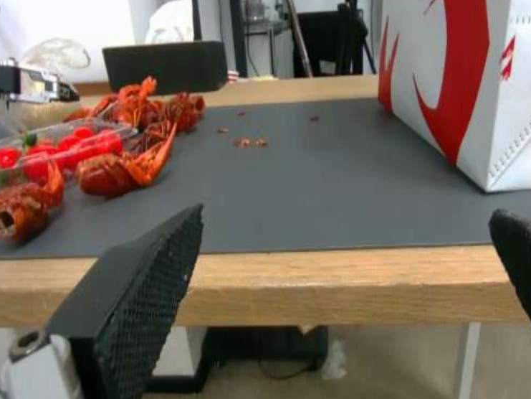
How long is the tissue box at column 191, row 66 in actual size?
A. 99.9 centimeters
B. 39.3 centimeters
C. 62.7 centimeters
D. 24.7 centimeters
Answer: D
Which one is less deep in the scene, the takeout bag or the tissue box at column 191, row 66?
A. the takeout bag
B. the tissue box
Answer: A
